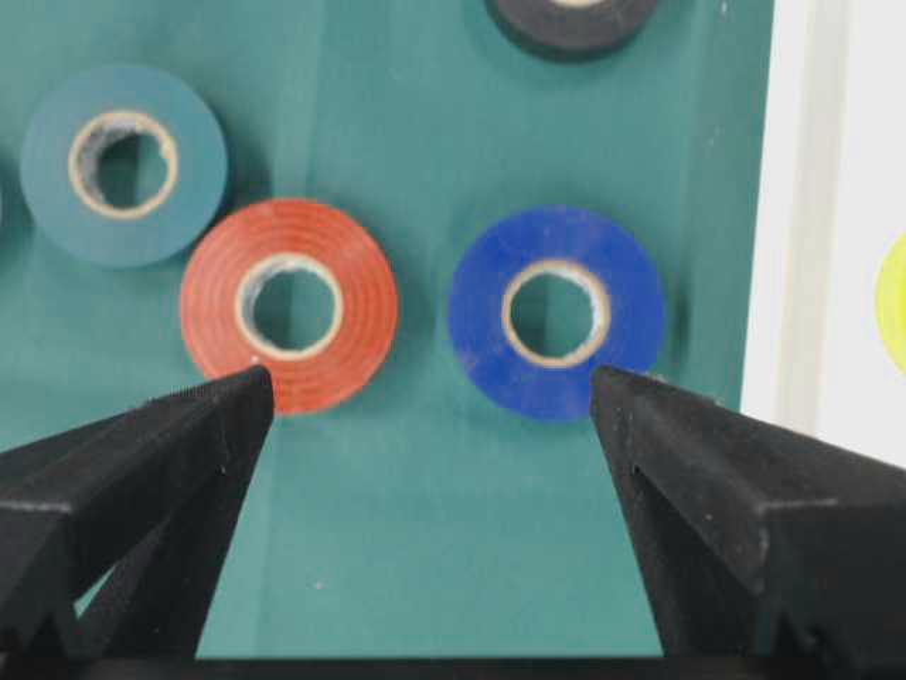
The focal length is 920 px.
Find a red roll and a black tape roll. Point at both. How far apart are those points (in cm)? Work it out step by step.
Red roll: pixel (288, 234), depth ≈ 31.0 cm
Black tape roll: pixel (558, 29), depth ≈ 30.9 cm
Difference in the image plane ≈ 11.4 cm
Depth difference = 31.0 − 30.9 = 0.1 cm
Distance = √(difference in the image plane² + depth difference²) = √(11.4² + 0.1²) = 11.4 cm
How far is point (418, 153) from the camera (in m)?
0.327
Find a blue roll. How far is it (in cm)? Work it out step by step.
Position in the image: (564, 241)
Edges: (469, 374), (637, 245)
Span in the image = √((637 − 469)² + (374 − 245)²) = 212 px
Actual span ≈ 7.2 cm
Distance from the camera = focal length × actual span / span in the image = 920 × 7.2 / 212 = 31.2 cm
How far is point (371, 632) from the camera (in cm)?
32.9
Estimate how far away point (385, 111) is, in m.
0.327
